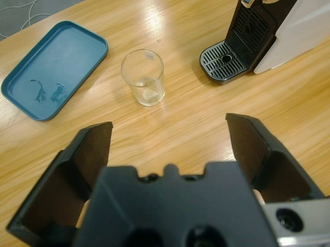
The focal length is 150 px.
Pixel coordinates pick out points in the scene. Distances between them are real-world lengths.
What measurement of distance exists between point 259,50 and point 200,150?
202mm

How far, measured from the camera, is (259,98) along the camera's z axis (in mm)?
318

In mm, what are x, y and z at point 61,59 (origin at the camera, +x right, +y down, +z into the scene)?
(-256, -179, 364)

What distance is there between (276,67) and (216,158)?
242mm

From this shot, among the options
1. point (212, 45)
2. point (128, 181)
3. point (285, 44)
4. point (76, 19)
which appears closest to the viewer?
point (128, 181)

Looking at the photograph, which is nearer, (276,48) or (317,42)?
(276,48)

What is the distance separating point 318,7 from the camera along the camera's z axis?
0.641 ft

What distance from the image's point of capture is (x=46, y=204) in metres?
0.061

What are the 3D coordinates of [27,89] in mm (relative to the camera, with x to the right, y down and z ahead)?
(-325, -101, 349)

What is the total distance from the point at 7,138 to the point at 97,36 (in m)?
0.306

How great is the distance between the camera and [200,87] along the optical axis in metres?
0.331

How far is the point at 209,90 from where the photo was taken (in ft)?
1.078

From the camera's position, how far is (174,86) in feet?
1.099

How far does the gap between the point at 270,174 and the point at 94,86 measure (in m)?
0.367

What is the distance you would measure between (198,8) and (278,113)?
0.320 meters

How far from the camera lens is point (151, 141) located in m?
0.308

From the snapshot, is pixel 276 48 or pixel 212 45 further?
pixel 212 45

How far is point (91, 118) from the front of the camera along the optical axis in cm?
32.5

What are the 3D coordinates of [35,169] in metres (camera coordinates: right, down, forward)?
(-0.269, 0.073, 0.305)

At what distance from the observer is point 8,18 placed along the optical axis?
1.435m

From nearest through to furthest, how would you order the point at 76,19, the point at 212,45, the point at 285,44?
the point at 285,44 → the point at 212,45 → the point at 76,19

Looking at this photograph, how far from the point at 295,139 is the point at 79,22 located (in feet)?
1.870

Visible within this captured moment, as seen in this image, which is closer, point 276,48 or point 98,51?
point 276,48
